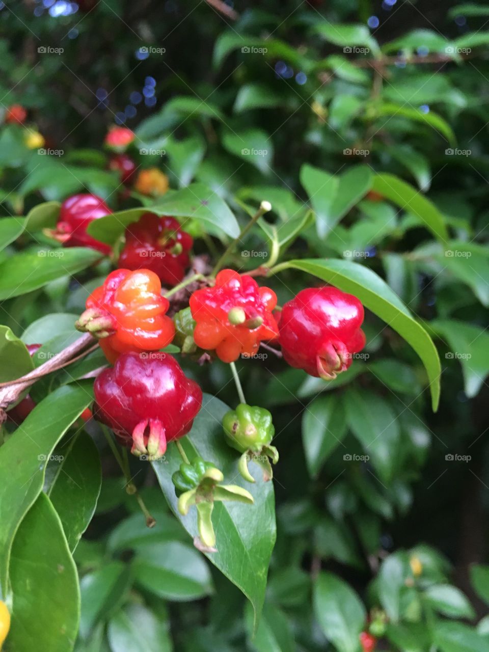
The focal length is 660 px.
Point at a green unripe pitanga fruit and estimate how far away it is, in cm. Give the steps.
Pixel: (248, 428)
Endpoints: (222, 423), (274, 432)
Span in pixels = sqrt((274 - 222)**2 + (432 - 423)**2) = 53 px
Real span ~ 1.2 cm
Depth = focal length * real span / span in pixels = 660 * 1.2 / 53 = 14.9 cm
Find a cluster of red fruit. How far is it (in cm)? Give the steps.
Pixel: (211, 325)
Endpoints: (83, 315), (362, 346)
Span in pixels = sqrt((362 - 83)**2 + (346 - 315)**2) = 281 px
Real span ~ 6.4 cm
Depth = focal length * real span / span in pixels = 660 * 6.4 / 281 = 15.0 cm
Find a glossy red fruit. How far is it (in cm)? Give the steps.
Pixel: (146, 401)
Endpoints: (96, 380), (192, 422)
Span in pixels = sqrt((192 - 96)**2 + (422 - 380)**2) = 105 px
Real span ~ 2.3 cm
Depth = focal length * real span / span in pixels = 660 * 2.3 / 105 = 14.5 cm
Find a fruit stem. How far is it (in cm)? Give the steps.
Pixel: (128, 475)
Endpoints: (100, 423), (153, 526)
Span in pixels = sqrt((153 - 100)**2 + (526 - 423)**2) = 116 px
Real span ~ 2.9 cm
Depth = focal length * real span / span in pixels = 660 * 2.9 / 116 = 16.5 cm
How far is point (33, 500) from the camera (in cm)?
12.9
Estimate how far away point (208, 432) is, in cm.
16.5
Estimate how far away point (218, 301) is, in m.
0.148
